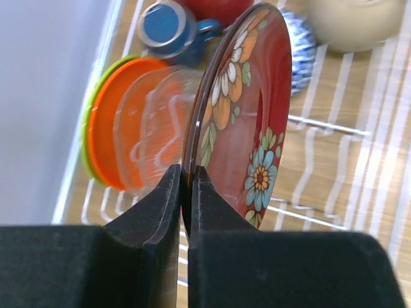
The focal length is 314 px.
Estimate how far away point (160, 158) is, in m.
0.329
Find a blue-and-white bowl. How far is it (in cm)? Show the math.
Pixel: (301, 50)
Opposite edges: (297, 15), (305, 85)
Size in pixels = sqrt((305 - 297)**2 + (85 - 15)**2) = 70 px
Actual size ~ 8.0 cm
Distance = focal length * actual size / size in pixels = 314 * 8.0 / 70 = 35.9 cm
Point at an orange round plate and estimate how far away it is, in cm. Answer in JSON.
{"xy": [103, 126], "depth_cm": 30.3}
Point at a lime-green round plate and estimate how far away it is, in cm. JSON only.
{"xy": [85, 123], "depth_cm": 28.7}
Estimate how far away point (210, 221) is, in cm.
8.2
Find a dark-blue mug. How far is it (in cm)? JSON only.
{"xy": [171, 28], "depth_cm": 32.8}
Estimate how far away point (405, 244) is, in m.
0.353
